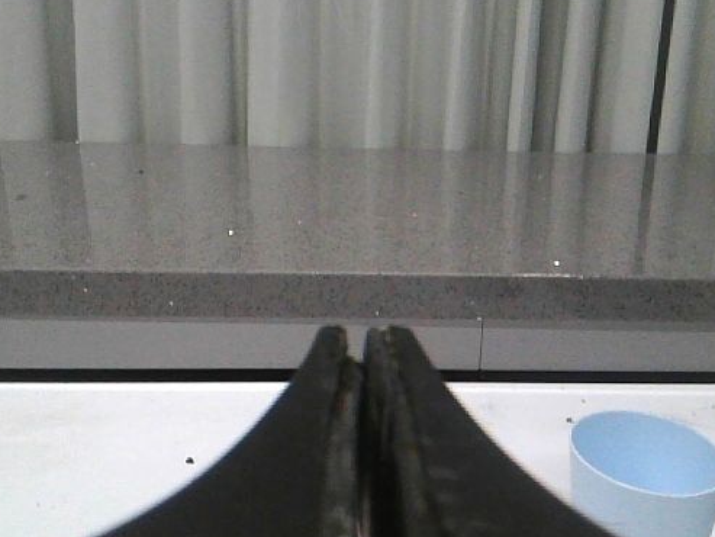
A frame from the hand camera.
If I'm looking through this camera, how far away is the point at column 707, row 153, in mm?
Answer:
About 1195 millimeters
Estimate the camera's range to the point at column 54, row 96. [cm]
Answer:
About 114.7 centimeters
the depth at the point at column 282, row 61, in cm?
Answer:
About 107.9 centimeters
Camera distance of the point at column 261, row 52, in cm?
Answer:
About 107.6 centimeters
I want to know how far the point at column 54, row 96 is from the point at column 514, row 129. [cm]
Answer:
About 74.1 centimeters
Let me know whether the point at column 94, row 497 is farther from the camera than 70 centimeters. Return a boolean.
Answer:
False
